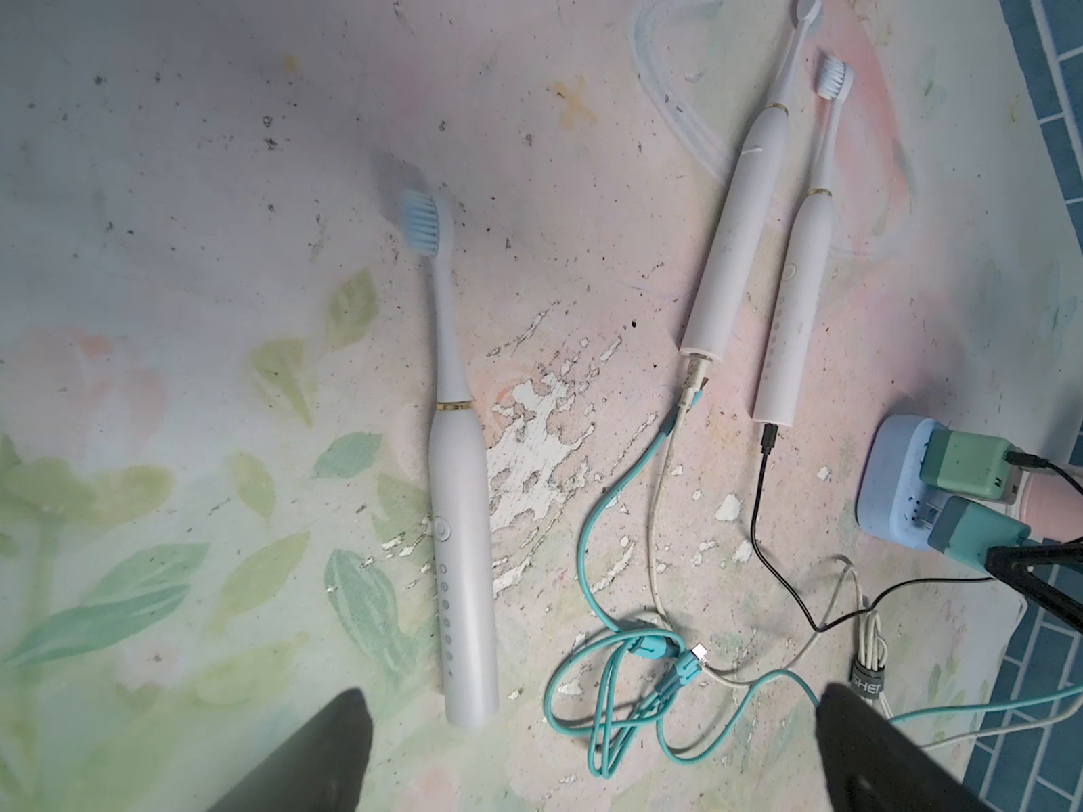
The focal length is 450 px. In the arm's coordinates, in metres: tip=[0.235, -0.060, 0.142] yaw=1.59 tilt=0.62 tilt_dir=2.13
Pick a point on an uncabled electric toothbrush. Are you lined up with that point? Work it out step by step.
Uncabled electric toothbrush: at (460, 564)
Going straight down, the gripper lands at: (451, 524)
Error right in the picture ≈ 0.003 m
Error up in the picture ≈ -0.017 m
Picture right, in the arm's axes = (cos(yaw), sin(yaw)) = (cos(1.59), sin(1.59)) = (-0.019, 1.000)
Picture up, in the arm's axes = (-sin(yaw), cos(yaw)) = (-1.000, -0.019)
Move = error right · picture right + error up · picture up = 0.003 · (-0.019, 1.000) + (-0.017) · (-1.000, -0.019) = (0.017, 0.003) m
Target = tip + move = (0.235, -0.060) + (0.017, 0.003) = (0.252, -0.057) m
Length of the move = √(0.017² + 0.003²) = 0.017 m
Lined up (within 0.02 m)? 0.017 < 0.02, so yes
